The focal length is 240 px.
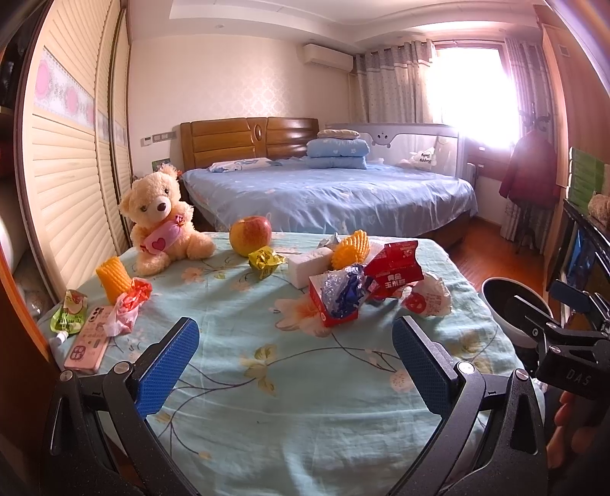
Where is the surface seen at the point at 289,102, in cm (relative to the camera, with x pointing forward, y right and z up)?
(261.1, -4.9, 191.3)

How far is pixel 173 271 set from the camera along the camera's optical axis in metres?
0.45

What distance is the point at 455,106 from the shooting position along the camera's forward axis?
1.89 metres

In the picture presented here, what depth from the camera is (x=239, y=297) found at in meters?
0.37

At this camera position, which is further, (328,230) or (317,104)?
(317,104)

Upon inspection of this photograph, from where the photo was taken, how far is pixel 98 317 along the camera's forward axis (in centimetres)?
29.3

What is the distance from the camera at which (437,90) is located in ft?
6.40

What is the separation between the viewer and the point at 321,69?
2.63m

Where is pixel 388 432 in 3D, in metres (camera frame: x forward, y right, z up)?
(0.155, 0.087, -0.167)

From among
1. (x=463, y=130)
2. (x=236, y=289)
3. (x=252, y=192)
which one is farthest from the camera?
(x=463, y=130)

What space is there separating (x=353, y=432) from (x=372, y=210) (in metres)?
0.75

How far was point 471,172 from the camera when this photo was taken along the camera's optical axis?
5.811 feet

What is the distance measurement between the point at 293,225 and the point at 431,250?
0.37m

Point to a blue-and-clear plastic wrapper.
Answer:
[339, 298]

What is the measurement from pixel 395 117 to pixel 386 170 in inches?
56.83

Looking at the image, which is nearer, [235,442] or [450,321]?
[235,442]

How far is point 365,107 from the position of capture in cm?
288.5

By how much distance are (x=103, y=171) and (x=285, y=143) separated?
2.17m
